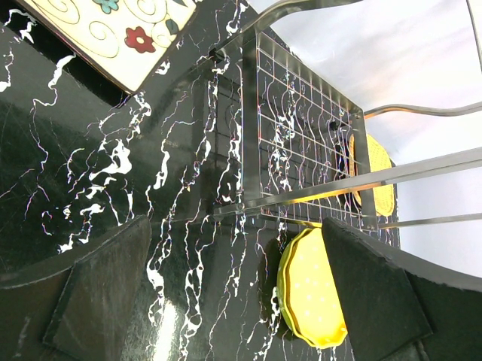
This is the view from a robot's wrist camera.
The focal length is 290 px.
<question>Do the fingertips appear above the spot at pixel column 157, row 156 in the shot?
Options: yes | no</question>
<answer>no</answer>
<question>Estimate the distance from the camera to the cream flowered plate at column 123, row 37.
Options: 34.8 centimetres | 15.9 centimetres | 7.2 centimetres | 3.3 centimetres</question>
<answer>34.8 centimetres</answer>
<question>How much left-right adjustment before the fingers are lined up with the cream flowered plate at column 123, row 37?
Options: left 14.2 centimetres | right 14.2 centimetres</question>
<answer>left 14.2 centimetres</answer>
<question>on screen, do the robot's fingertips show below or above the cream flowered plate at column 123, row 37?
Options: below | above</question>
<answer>below</answer>
